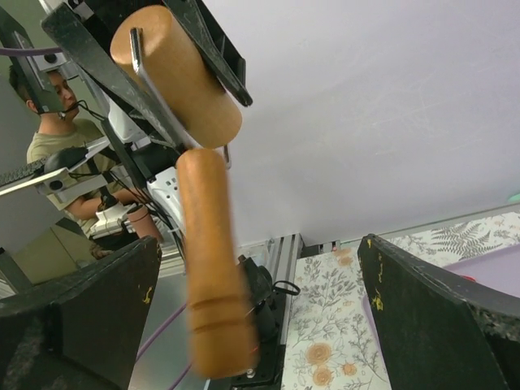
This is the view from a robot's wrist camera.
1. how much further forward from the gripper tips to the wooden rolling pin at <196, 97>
about 9.7 centimetres
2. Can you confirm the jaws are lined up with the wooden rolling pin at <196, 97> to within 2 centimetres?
no
